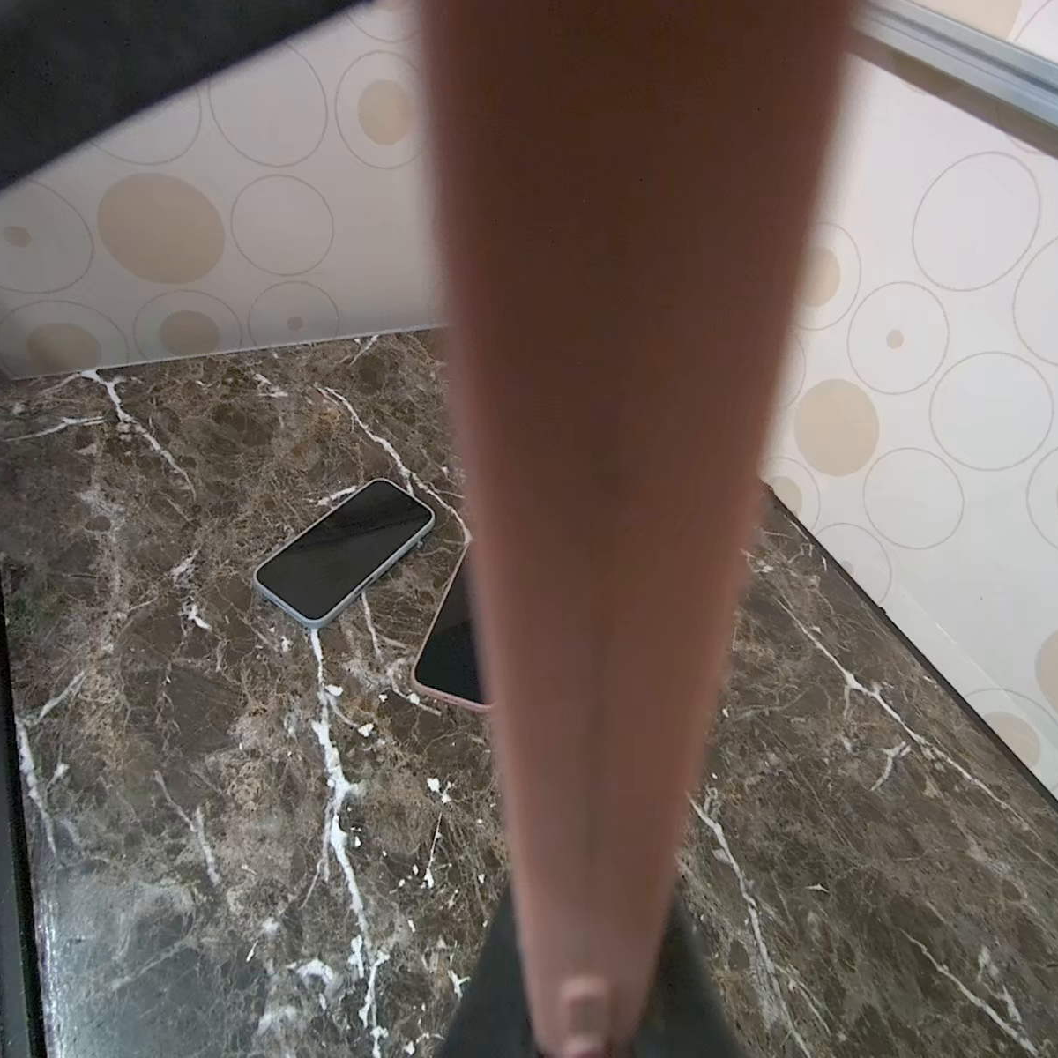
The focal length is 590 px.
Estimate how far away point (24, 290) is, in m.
0.561
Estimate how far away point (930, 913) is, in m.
0.457
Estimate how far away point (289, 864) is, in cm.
37.2
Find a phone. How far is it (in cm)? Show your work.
Location: (352, 545)
Endpoints: (280, 607), (406, 492)
Apparent size = √((406 - 280)² + (607 - 492)²) = 171 px
True size ≈ 14.9 cm
Depth = focal length × true size / apparent size = 590 × 14.9 / 171 = 51.4 cm
